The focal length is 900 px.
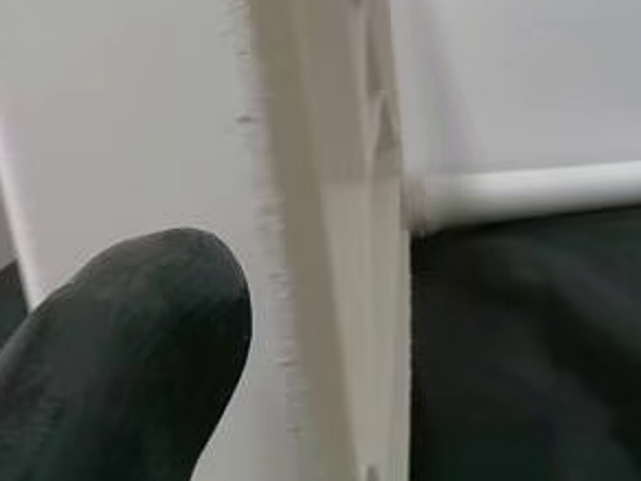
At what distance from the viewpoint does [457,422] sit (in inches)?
15.67

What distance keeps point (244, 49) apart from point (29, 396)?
0.216 ft

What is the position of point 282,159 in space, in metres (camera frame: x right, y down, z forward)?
(-0.005, -0.012, 0.127)

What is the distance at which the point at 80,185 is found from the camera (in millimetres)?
132

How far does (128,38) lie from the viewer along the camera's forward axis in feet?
0.41

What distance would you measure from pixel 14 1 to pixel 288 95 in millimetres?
38

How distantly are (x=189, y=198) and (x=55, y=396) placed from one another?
0.212 ft

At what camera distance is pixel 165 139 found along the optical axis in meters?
0.13

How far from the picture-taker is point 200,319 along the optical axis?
89mm

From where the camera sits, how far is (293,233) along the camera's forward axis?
0.13 m

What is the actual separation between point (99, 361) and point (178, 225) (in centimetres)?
6.1

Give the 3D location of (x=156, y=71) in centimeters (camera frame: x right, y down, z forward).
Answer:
(-2.2, -2.3, 12.5)

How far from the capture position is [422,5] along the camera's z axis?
24.54 inches

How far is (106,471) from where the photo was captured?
6.7 cm

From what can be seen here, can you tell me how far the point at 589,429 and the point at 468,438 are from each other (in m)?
0.05

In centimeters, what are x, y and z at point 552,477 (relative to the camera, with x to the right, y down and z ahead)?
(9.2, 9.3, 34.9)

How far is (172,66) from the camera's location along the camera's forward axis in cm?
12.4
